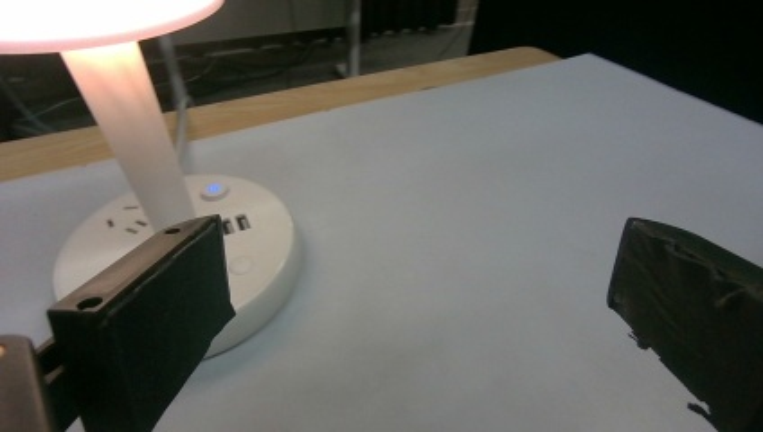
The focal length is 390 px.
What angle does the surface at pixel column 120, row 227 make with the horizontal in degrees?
around 1°
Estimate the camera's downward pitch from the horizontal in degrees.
around 44°
